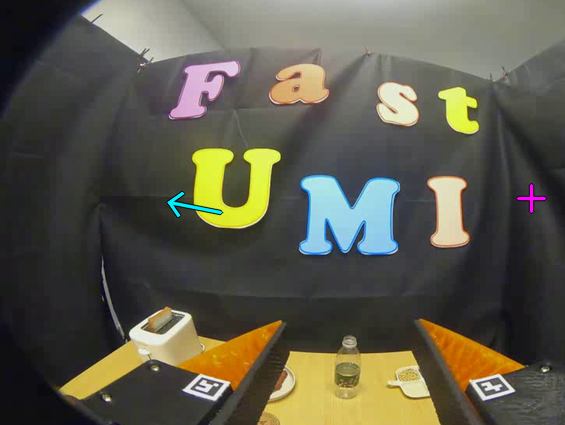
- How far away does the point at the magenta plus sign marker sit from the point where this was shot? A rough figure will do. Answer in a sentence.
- Relative to the camera, the point at the magenta plus sign marker sits at a depth of 607 millimeters.
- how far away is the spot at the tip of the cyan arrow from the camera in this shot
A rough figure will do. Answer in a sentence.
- The estimated depth of the spot at the tip of the cyan arrow from the camera is 895 millimeters.
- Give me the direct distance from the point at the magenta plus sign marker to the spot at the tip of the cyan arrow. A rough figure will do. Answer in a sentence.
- The 3D distance between the point at the magenta plus sign marker and the spot at the tip of the cyan arrow comes to 1355 millimeters.
